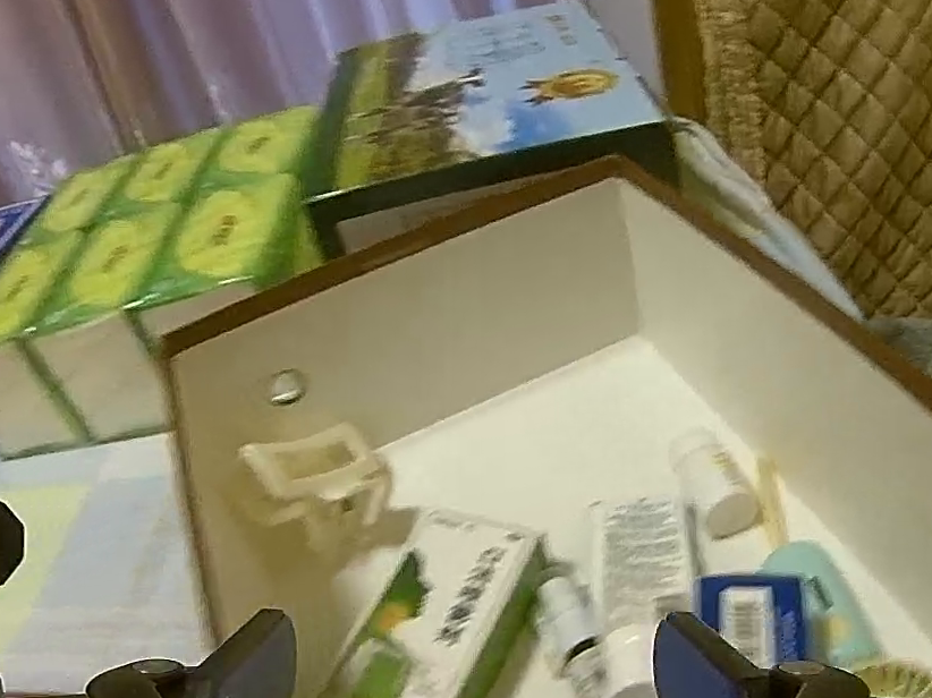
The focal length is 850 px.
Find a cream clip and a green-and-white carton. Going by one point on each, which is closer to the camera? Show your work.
Cream clip: pixel (314, 481), depth ≈ 38.8 cm
Green-and-white carton: pixel (439, 645), depth ≈ 32.5 cm
Compare the depths: 32.5 < 38.8
Answer: green-and-white carton
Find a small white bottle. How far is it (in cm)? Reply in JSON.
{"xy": [711, 481], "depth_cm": 36.2}
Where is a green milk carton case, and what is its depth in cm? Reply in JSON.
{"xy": [490, 107], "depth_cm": 46.6}
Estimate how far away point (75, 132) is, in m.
1.469
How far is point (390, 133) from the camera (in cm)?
46.9
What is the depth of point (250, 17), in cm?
135.4
